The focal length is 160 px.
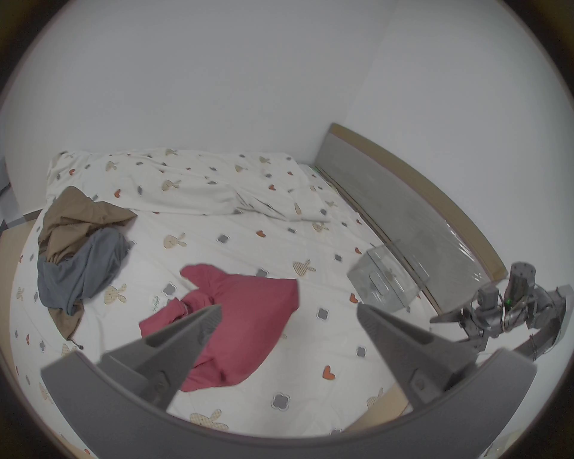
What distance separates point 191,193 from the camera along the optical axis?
0.561m

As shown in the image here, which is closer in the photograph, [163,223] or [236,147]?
[163,223]

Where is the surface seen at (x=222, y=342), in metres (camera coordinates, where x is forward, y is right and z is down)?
(0.226, -0.114, 0.200)

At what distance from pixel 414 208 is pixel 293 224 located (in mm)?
651

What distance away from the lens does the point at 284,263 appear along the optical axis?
540 millimetres

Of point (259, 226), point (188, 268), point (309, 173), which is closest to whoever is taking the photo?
point (188, 268)

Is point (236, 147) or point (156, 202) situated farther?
point (236, 147)

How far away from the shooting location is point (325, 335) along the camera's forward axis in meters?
0.396

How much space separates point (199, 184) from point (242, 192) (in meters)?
0.185

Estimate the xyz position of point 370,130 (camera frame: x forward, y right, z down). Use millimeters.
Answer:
(952, 627, -751)

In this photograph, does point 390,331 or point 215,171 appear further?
point 215,171

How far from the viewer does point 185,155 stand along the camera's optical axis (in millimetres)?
748

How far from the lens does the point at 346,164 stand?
105.3 centimetres

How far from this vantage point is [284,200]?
2.279 feet

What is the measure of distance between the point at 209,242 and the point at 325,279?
0.434 m

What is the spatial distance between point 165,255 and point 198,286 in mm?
180

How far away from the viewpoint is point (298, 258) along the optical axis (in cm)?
57.5

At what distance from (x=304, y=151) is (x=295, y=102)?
411 mm

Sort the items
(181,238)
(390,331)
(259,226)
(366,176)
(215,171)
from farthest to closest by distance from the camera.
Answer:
(366,176) → (215,171) → (259,226) → (181,238) → (390,331)

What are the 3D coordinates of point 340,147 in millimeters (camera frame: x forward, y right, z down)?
(1062, 412, -629)

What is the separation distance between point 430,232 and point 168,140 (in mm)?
1538

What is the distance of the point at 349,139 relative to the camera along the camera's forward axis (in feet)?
3.299

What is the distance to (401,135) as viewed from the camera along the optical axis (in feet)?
2.530
